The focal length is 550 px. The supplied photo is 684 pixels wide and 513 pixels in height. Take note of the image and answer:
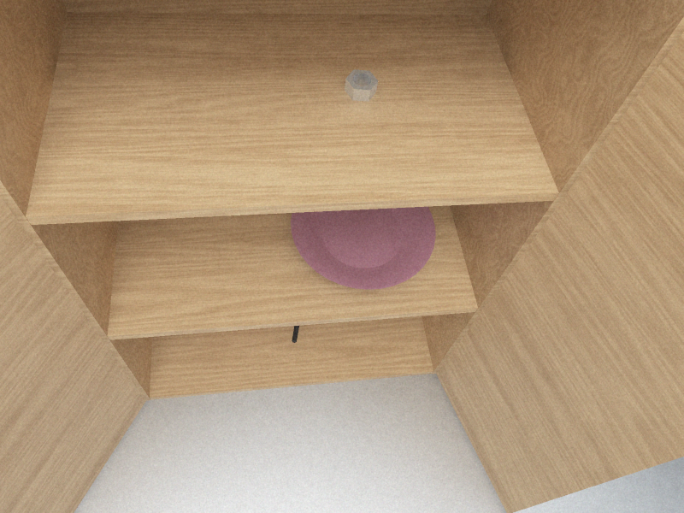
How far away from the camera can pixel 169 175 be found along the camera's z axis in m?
0.44

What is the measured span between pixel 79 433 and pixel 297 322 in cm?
28.4

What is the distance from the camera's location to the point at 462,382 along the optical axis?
2.522 ft

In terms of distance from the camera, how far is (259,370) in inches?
32.29

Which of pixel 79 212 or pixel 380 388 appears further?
pixel 380 388

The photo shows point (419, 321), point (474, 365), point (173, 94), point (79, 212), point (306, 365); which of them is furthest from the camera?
point (419, 321)

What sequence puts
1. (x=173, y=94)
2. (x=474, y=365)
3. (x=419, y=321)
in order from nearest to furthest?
(x=173, y=94), (x=474, y=365), (x=419, y=321)

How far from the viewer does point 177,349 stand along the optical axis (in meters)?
0.82

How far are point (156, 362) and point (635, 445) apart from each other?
627 millimetres

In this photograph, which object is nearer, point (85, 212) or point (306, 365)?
point (85, 212)

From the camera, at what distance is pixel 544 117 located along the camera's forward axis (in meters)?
0.48

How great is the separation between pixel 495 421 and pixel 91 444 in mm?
509

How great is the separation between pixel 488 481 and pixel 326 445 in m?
0.24

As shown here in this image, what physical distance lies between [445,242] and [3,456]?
52.6 cm

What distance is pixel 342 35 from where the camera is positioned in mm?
546

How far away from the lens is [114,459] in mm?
747

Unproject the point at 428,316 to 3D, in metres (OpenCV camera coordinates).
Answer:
(0.135, 0.094, 0.855)

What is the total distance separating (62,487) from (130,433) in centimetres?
12.6

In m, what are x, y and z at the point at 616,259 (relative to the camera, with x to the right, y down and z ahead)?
(0.217, 0.002, 0.433)

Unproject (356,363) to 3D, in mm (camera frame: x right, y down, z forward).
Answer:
(23, 165, 840)

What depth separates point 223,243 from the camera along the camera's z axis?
66.9 centimetres

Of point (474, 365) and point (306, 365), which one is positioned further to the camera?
point (306, 365)

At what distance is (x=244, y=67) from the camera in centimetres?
50.8
